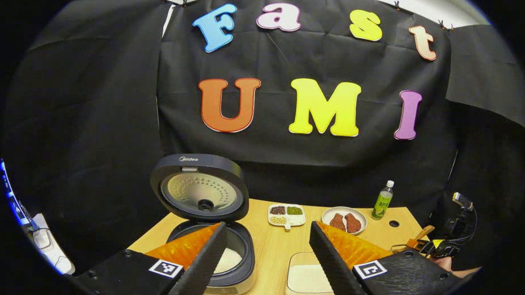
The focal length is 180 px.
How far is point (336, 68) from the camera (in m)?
0.704
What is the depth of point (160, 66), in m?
0.739
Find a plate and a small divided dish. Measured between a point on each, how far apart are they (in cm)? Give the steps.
Plate: at (342, 210), depth ≈ 67.1 cm
Small divided dish: at (285, 220), depth ≈ 61.9 cm
Offset in the image plane ≈ 24.4 cm
Depth offset = 67.1 − 61.9 = 5.2 cm
Distance = √(offset in the image plane² + depth offset²) = √(24.4² + 5.2²) = 24.9 cm
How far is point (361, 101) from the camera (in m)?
0.727
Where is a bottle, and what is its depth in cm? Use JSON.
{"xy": [385, 194], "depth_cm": 56.9}
